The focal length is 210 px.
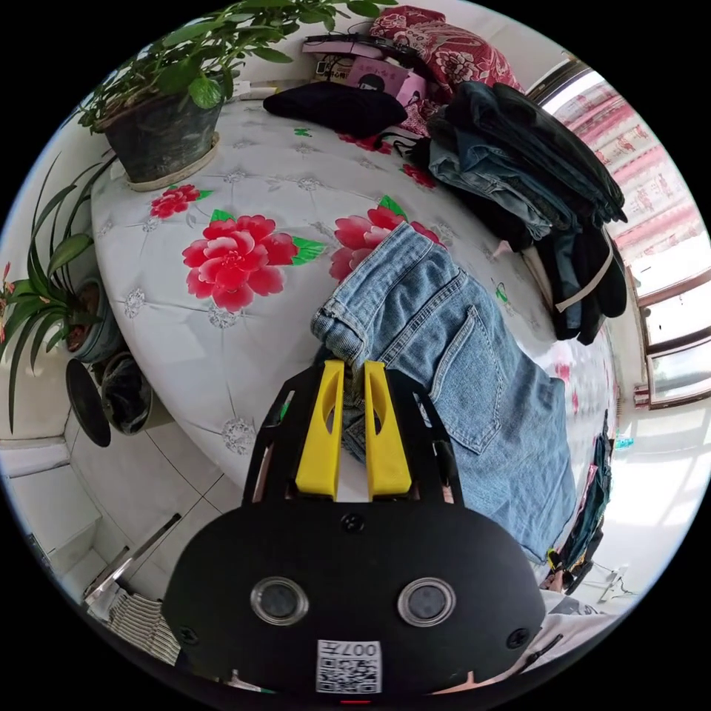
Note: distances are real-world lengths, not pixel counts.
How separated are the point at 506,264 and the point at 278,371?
618 mm

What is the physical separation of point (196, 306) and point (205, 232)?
13.1 cm

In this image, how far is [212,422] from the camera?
20.1 cm

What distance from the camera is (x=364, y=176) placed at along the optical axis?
337mm

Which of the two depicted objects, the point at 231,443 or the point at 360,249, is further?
the point at 360,249

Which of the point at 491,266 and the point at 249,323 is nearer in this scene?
the point at 249,323

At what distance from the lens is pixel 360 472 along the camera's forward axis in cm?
24.0

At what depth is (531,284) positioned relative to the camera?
0.491 meters

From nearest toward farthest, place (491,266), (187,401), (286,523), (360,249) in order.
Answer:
1. (286,523)
2. (187,401)
3. (360,249)
4. (491,266)

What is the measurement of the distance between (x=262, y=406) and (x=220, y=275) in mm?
182

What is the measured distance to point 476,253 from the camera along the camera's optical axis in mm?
403

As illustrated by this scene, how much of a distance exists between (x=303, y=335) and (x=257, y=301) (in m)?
0.075

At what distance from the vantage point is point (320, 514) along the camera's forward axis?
49mm

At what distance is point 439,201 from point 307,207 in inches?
13.09

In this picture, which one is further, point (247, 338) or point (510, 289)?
point (510, 289)

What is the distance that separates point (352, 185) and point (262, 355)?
1.202 ft

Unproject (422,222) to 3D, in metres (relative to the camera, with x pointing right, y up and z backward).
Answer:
(0.131, 0.286, -0.357)

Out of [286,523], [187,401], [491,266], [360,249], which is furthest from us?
[491,266]

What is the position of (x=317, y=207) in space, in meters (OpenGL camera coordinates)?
(-0.069, 0.262, -0.291)

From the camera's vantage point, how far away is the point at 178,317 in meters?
0.202

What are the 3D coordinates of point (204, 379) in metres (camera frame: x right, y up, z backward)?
(-0.180, -0.019, -0.205)

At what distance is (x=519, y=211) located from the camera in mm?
328

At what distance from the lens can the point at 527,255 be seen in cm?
47.6
